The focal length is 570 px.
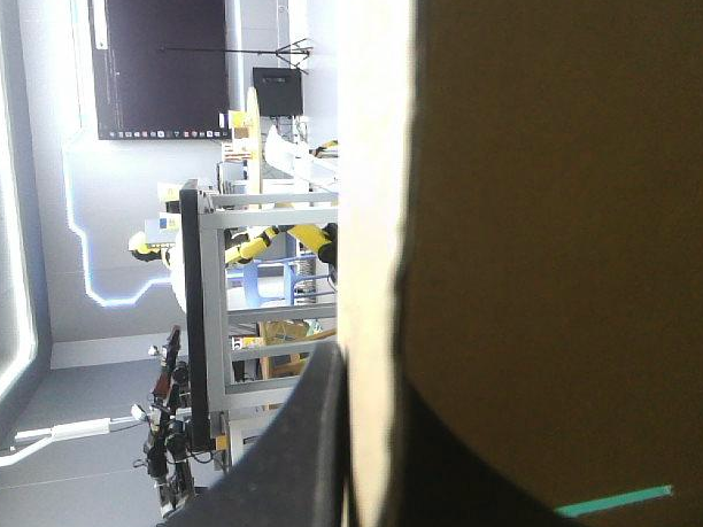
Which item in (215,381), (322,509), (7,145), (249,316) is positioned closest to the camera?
(322,509)

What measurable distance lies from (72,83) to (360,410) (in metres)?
6.24

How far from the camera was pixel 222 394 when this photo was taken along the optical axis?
5.903ft

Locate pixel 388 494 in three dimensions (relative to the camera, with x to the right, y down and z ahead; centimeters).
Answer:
(0.4, 2.7, 6.9)

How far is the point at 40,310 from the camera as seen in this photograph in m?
5.75

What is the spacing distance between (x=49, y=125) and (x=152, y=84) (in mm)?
1054

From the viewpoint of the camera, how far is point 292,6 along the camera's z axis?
571.6 centimetres

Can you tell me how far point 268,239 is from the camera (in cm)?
341.6

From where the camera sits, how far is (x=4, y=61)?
4991 mm

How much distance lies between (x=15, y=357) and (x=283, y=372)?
11.084 feet

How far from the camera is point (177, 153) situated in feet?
19.08

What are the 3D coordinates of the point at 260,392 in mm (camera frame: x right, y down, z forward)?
(-290, 408, 1829)

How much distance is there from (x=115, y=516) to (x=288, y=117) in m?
3.81

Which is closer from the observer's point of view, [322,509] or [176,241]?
[322,509]

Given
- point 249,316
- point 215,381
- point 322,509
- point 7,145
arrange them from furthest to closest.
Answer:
1. point 7,145
2. point 249,316
3. point 215,381
4. point 322,509

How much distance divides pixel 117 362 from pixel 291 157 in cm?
453.1

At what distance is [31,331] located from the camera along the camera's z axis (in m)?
5.53

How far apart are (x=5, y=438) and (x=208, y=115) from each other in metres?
3.50

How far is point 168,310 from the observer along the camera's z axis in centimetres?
617.8

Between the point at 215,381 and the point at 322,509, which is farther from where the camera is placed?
the point at 215,381

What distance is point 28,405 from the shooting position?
211.17 inches

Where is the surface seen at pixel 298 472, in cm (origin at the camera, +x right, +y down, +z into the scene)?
(-0.7, 2.6, 7.3)
